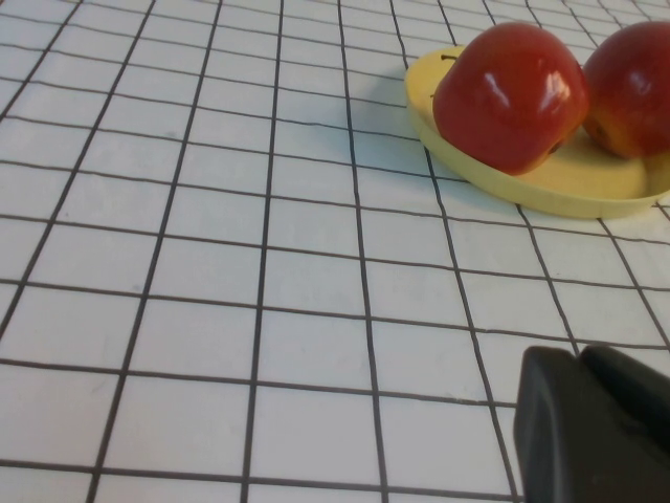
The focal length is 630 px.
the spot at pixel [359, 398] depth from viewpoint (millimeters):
245
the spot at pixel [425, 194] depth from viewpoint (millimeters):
356
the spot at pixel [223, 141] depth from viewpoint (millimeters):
360
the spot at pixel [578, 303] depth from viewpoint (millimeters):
309
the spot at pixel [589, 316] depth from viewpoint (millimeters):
303
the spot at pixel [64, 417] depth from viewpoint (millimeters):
218
